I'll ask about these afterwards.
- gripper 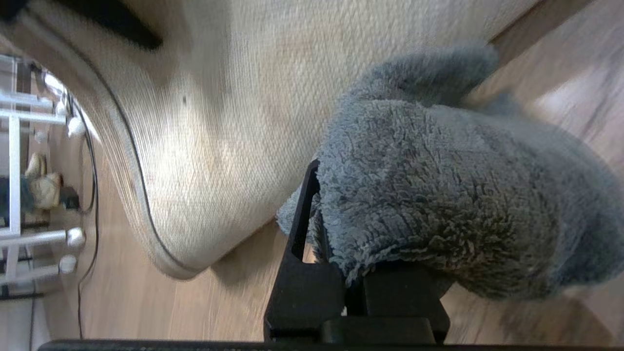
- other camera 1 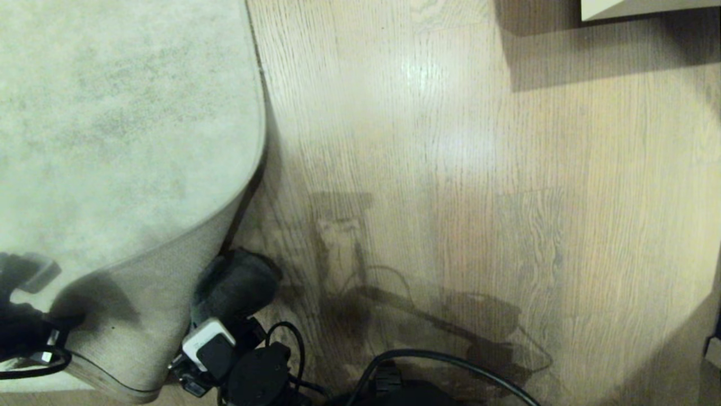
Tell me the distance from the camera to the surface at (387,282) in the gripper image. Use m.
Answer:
0.081 m
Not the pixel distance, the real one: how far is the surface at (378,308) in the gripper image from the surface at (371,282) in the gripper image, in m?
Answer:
0.008 m
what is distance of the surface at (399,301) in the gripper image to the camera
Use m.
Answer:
0.076 m
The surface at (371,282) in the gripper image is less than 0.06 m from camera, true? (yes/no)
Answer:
no
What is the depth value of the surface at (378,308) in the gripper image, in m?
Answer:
0.074 m
